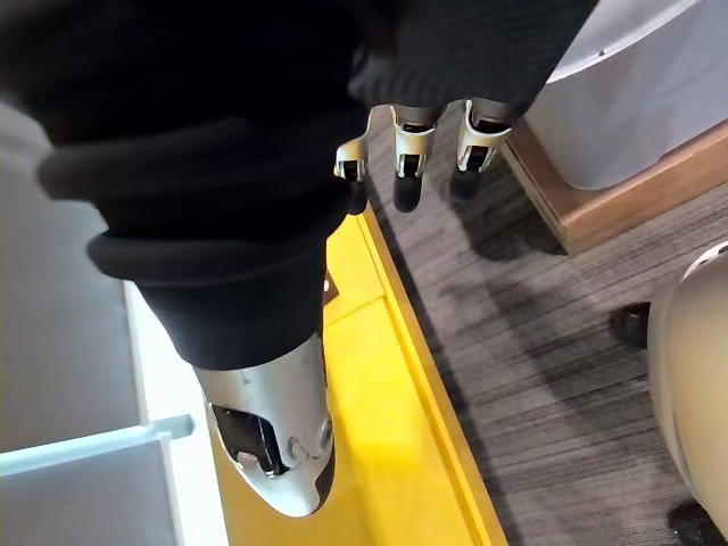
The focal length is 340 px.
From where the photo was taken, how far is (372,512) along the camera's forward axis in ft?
1.464

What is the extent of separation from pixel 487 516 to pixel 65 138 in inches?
20.00

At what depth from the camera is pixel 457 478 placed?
41.1 centimetres

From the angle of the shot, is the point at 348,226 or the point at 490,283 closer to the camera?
the point at 348,226

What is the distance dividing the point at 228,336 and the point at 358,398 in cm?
43.9

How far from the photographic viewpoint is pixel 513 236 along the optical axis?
596mm

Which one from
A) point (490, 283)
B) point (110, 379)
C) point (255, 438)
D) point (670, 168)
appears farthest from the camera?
point (110, 379)

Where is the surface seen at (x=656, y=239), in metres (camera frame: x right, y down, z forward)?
(0.425, -0.065, 0.490)

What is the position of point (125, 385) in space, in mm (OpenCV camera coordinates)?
(-613, 267, 936)

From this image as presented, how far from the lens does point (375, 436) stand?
0.458 meters

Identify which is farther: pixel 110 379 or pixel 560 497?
pixel 110 379

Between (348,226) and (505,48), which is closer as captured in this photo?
(505,48)

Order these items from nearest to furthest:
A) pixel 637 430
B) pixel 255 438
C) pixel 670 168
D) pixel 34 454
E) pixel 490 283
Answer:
pixel 255 438 < pixel 670 168 < pixel 637 430 < pixel 490 283 < pixel 34 454

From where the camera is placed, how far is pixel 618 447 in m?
0.487

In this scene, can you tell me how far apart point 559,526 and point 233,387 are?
64.2 centimetres

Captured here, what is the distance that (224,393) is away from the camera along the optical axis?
0.234ft

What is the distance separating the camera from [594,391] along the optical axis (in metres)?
0.510

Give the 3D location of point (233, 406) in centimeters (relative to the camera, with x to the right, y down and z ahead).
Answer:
(-2.5, 2.5, 7.3)

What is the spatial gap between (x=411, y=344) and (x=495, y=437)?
259 millimetres

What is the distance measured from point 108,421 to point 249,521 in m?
0.542

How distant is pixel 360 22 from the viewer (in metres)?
0.045

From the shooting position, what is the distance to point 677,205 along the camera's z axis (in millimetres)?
469

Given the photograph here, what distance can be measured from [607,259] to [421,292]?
0.973ft
